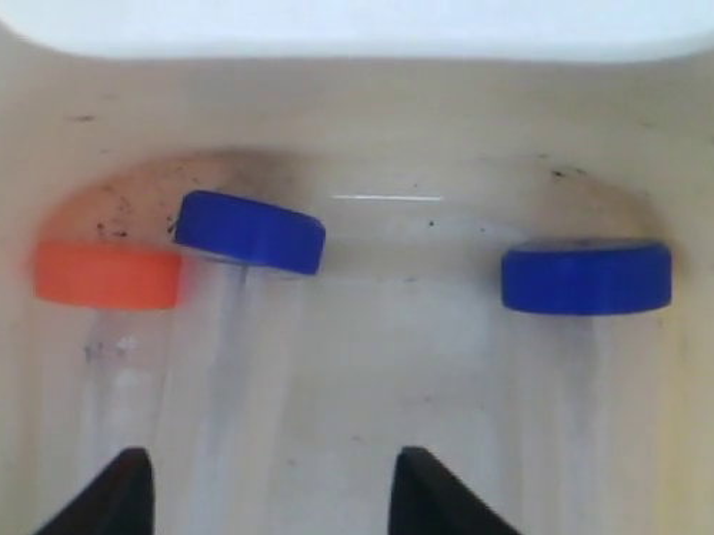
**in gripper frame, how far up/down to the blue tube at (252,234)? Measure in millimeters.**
Up: 34 mm.

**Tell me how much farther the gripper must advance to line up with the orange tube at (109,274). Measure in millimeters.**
Roughly 51 mm.

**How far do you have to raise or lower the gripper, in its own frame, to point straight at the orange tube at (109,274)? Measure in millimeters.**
Up: 25 mm.

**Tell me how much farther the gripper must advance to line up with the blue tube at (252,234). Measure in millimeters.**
Roughly 49 mm.

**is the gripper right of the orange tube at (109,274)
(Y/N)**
Y

